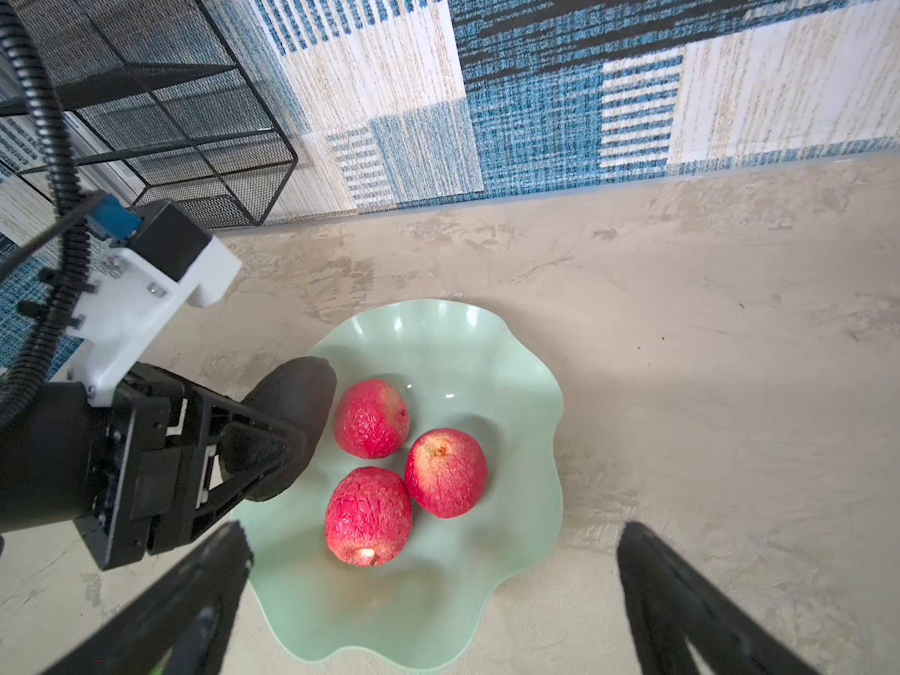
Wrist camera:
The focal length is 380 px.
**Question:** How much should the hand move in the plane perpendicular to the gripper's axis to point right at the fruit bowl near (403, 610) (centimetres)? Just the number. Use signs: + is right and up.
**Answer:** -1.5, -13.7

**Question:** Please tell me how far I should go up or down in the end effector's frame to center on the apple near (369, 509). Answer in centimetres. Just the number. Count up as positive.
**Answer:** -11.4

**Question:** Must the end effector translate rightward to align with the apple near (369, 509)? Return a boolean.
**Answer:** False

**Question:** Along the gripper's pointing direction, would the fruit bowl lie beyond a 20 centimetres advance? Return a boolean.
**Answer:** False

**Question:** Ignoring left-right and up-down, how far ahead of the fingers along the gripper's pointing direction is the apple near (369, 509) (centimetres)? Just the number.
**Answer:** 10.6

